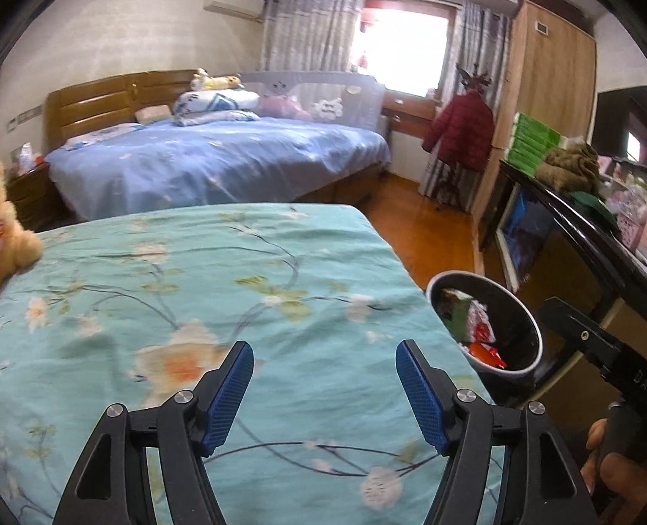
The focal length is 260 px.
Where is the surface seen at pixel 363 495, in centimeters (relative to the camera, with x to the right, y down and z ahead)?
(2.5, 14.6, 11.4)

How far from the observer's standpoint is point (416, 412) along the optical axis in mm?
82

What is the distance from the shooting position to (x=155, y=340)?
0.19 metres

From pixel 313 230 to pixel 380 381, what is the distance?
9.52 inches

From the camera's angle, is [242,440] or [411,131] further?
[411,131]

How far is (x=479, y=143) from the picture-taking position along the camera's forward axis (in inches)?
65.56

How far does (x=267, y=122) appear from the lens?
60.19 inches

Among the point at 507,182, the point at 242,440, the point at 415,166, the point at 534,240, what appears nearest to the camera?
the point at 242,440

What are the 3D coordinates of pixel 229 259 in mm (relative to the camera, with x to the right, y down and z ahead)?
(-113, -5, 302)

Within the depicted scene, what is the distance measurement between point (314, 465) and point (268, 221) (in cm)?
32.9

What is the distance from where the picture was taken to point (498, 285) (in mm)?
367

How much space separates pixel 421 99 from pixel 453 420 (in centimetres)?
267.2

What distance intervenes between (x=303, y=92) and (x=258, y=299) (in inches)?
83.28

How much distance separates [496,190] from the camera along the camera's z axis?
1251 millimetres

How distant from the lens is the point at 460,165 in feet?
6.62

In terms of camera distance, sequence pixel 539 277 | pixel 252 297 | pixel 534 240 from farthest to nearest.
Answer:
pixel 534 240, pixel 539 277, pixel 252 297

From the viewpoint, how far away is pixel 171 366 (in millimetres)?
173

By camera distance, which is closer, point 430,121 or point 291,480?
point 291,480

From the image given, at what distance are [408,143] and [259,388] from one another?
104.02 inches

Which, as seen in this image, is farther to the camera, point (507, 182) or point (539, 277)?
point (507, 182)

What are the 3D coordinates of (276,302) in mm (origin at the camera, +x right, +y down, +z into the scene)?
(-46, 39, 254)

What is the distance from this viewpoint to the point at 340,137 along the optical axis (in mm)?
1144

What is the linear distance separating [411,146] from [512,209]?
1.62 meters
